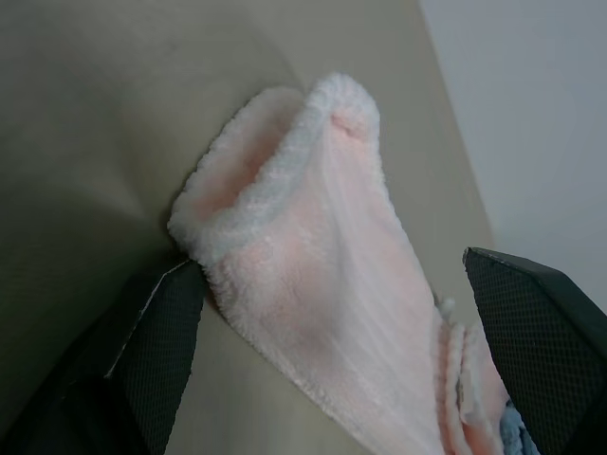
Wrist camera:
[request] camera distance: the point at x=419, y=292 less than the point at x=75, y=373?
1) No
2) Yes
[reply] 1
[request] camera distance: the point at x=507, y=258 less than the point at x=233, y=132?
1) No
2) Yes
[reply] 2
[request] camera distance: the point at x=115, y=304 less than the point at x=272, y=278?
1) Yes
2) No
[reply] 1
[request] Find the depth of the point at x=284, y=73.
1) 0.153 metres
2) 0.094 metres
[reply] 1
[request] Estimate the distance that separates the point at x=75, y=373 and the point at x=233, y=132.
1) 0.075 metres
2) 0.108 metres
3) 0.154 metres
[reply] 1
